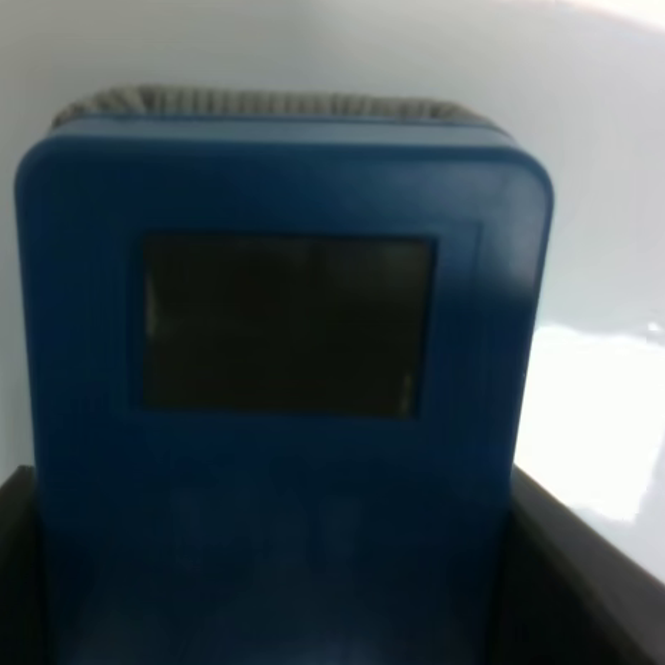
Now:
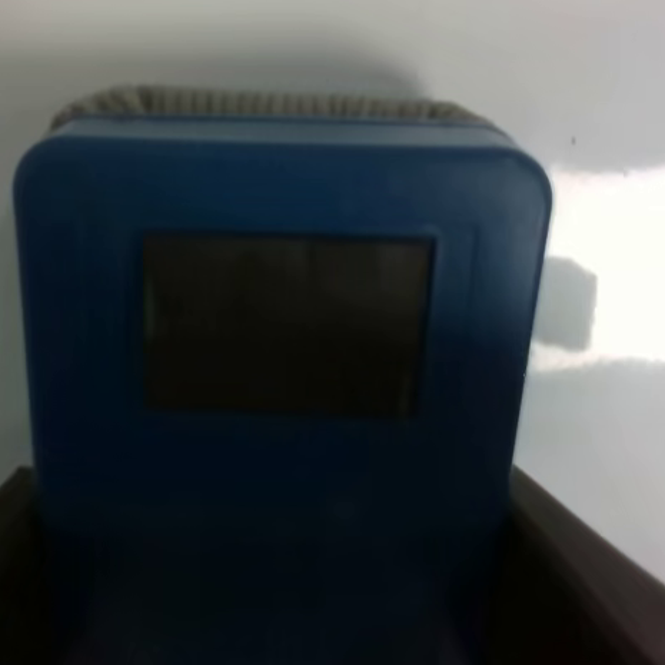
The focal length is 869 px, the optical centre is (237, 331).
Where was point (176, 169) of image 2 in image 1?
moved
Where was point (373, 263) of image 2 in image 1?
moved
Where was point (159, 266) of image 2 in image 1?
moved
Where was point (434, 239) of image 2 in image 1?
moved
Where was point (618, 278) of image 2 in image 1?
out of view
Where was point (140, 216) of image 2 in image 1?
moved
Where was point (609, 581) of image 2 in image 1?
on the gripper
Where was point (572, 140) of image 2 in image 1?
out of view
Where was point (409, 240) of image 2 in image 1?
moved
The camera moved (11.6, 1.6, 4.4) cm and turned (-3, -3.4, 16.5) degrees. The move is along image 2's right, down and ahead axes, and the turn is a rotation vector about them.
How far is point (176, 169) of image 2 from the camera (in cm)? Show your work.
Match in image 1: it moved, so can't triangulate
Depth by eye ≈ 9.4 cm
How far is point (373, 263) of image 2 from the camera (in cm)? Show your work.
Match in image 1: it moved, so can't triangulate
Depth by eye ≈ 9.7 cm
